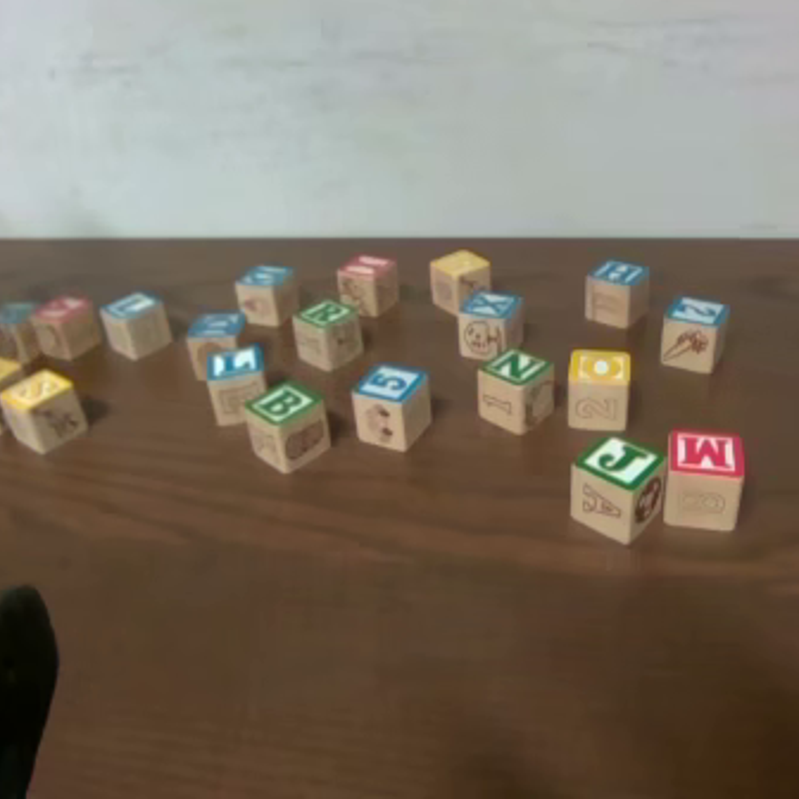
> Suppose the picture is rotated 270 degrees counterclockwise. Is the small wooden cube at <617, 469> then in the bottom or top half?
bottom
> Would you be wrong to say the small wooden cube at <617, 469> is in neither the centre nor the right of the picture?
yes
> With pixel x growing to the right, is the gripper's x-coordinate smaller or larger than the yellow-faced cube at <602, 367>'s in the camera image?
smaller
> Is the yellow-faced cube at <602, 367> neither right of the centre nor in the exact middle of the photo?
no
